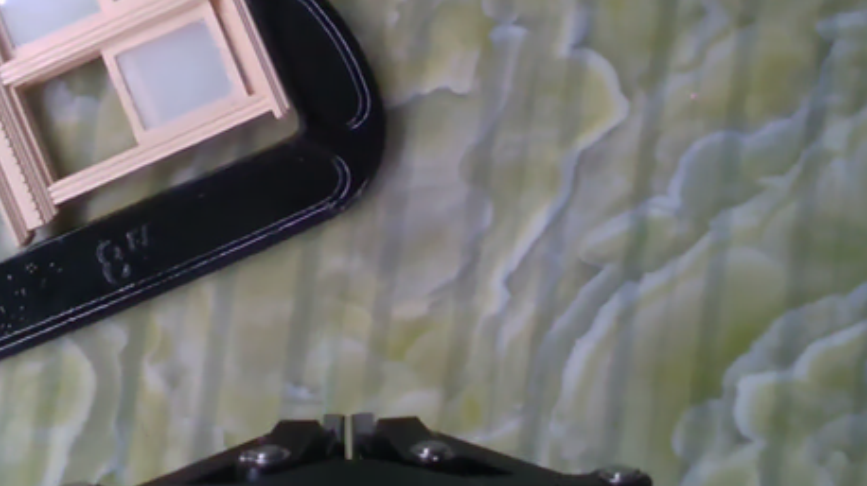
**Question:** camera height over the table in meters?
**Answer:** 0.426 m

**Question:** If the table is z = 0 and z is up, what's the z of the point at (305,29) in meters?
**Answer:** 0.019 m

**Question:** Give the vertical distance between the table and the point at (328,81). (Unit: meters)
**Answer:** 0.015 m

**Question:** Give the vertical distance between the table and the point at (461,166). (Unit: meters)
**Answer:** 0.000 m

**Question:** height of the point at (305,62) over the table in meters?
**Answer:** 0.017 m

